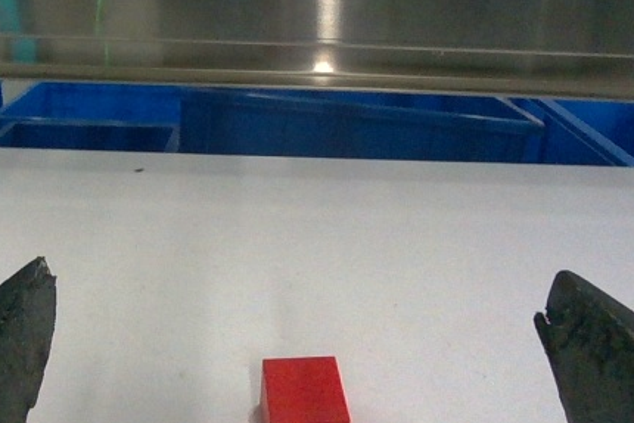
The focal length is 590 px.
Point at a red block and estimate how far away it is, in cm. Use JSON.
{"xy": [304, 411], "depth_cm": 25.2}
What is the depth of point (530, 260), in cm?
40.1
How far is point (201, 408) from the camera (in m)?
0.29
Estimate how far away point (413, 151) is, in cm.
78.3
